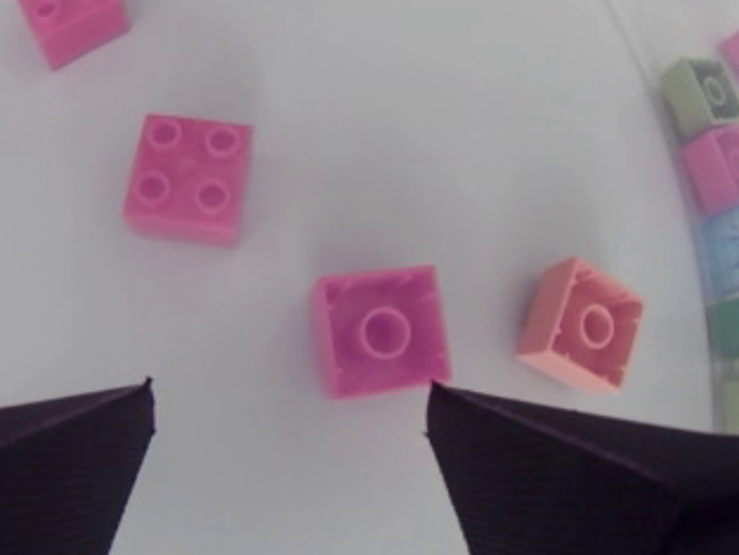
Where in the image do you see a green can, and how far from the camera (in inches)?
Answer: I can't spot any green can.
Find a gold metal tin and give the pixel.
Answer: I can't answer that: there isn't a gold metal tin in the photo.
When you look at this photo, can you tell me which of the two, the spot at pixel [548, 393] or the spot at pixel [53, 546], is positioned farther away from the camera that took it?
Answer: the spot at pixel [548, 393]
What is the Euclidean distance between the spot at pixel [560, 272] and the salmon brick at [581, 322]?
Answer: about 0.7 in
